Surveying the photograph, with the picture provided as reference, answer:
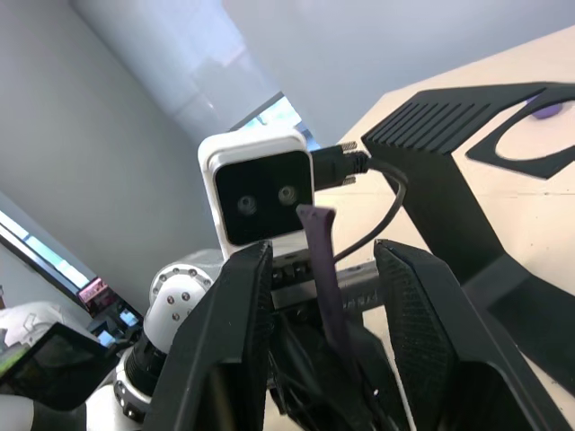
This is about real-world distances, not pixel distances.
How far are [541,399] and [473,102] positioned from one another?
4.47 inches

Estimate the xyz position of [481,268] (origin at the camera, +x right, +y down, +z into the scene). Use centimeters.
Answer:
(15.1, 4.1, 27.5)

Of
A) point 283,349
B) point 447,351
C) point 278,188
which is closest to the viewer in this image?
point 447,351

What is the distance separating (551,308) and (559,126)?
0.804ft

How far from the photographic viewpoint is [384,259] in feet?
0.291

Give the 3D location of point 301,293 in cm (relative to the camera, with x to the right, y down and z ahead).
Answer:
(0.5, 3.1, 14.3)

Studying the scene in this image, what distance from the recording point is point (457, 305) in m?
0.064

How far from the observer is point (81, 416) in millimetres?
264

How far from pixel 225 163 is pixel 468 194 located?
0.186 meters

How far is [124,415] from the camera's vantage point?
0.842 feet

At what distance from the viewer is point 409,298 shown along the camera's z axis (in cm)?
7.4

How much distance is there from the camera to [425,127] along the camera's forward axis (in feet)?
0.515

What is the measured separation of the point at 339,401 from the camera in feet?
0.294

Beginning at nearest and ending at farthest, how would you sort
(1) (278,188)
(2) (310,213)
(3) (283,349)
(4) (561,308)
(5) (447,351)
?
1. (5) (447,351)
2. (2) (310,213)
3. (3) (283,349)
4. (1) (278,188)
5. (4) (561,308)

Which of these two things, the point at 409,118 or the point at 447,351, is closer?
the point at 447,351

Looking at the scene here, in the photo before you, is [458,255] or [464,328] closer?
[464,328]

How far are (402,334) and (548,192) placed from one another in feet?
1.059

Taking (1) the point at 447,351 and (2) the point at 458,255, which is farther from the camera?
(2) the point at 458,255

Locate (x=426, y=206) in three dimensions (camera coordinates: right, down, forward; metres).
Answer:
(0.095, -0.007, 0.243)

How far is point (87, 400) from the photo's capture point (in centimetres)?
28.0

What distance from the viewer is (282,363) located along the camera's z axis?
0.364 ft

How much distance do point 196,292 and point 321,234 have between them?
0.526 ft

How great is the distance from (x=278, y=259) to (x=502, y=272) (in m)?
0.204
